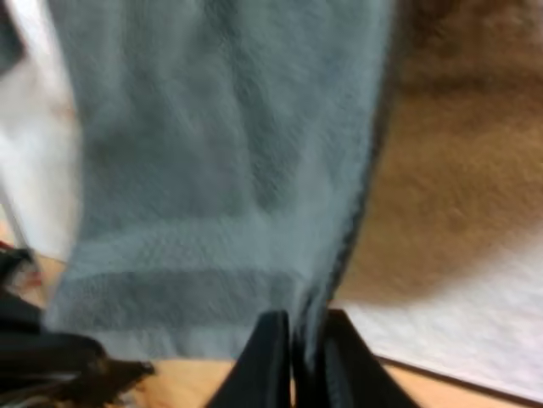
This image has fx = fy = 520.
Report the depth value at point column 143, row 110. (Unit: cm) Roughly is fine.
32 centimetres
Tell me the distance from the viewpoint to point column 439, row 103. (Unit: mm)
199 millimetres
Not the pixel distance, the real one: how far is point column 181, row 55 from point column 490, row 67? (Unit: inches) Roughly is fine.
6 inches
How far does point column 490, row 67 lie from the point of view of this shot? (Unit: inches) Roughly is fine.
7 inches
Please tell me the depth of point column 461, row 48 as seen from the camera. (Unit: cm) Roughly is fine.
18 centimetres
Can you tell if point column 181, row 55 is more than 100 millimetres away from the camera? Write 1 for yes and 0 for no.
1
